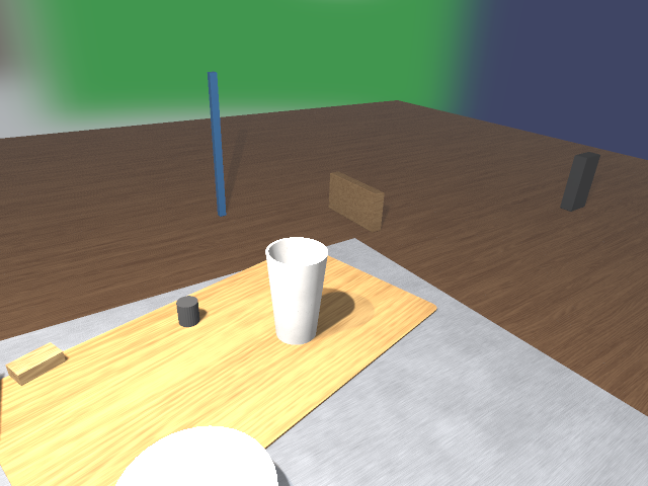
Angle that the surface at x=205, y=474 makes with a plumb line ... 54°
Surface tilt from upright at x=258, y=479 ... 36°
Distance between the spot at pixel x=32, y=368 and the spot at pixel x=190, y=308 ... 6.6 inches
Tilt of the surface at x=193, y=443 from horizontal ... 59°
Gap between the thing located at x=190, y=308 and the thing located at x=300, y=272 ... 3.7 inches
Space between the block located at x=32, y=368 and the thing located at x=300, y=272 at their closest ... 9.0 inches
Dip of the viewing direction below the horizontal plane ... 27°
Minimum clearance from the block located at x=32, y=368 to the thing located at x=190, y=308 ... 4.9 inches
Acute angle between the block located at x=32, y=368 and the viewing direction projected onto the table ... 34°
